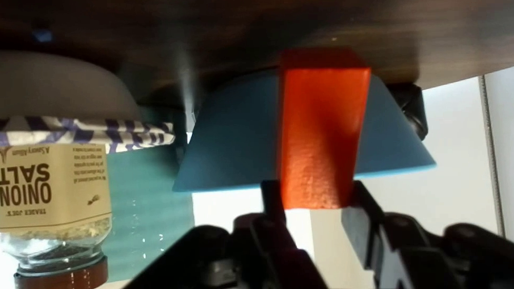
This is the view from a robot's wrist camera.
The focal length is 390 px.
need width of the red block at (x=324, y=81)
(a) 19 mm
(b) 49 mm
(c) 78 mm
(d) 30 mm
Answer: (d)
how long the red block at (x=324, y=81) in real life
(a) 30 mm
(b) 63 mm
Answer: (b)
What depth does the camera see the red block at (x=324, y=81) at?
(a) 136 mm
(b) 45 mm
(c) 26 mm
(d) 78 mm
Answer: (a)
